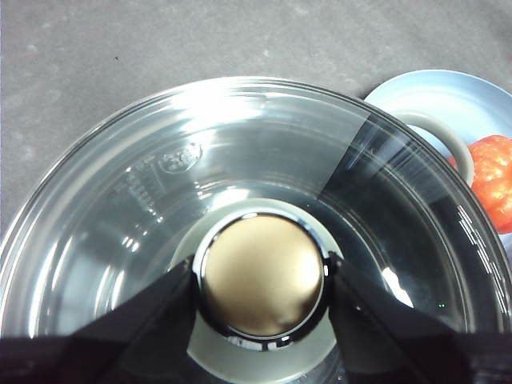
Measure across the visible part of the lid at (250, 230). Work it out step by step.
Actual size: about 23.8 cm
Edges: (9, 230), (492, 230)
Size in the image = 492 - 9 = 483 px
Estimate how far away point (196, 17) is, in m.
0.41
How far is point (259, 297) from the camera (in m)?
0.11
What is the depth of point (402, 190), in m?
0.20
